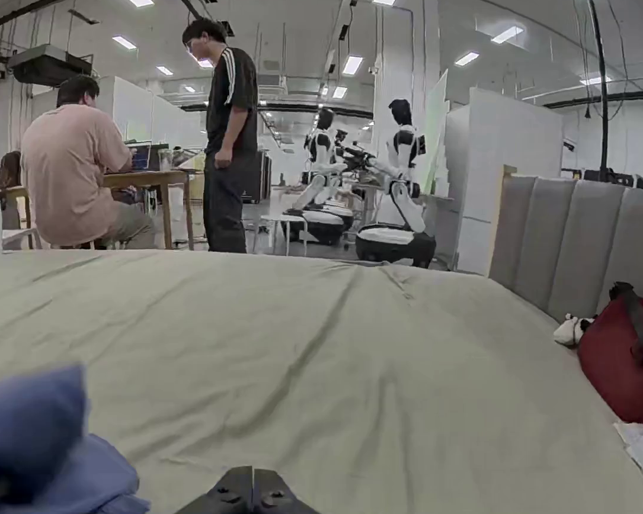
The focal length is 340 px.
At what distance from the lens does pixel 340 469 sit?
0.817 feet

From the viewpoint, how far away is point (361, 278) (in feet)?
2.815

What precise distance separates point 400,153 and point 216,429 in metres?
2.851

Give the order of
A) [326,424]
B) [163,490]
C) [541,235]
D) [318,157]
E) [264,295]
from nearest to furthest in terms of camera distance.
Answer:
[163,490]
[326,424]
[264,295]
[541,235]
[318,157]

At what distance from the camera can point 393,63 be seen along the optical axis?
17.711 ft

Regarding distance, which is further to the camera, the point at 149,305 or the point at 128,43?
the point at 128,43

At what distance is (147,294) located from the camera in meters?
0.596

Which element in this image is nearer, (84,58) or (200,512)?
(200,512)

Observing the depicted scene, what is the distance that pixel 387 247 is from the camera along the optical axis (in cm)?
289.8

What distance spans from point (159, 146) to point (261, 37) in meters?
6.820

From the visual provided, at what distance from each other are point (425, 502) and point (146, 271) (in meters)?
0.747

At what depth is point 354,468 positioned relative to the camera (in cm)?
25.2

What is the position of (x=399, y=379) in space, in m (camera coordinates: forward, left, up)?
(0.405, -0.103, -0.151)

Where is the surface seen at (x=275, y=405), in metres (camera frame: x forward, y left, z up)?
(0.325, 0.046, -0.155)

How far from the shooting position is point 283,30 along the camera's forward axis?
676.8cm

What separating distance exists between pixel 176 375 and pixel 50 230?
142.5cm

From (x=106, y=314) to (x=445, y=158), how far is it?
12.243ft

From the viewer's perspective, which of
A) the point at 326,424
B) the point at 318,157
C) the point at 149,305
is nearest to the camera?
the point at 326,424

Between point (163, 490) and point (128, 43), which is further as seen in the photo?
point (128, 43)

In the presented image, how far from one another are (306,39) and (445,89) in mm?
5286

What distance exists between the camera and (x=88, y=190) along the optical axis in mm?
1290

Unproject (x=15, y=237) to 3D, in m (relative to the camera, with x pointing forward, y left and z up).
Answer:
(1.309, 1.615, 0.199)

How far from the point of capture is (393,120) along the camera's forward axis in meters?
5.606
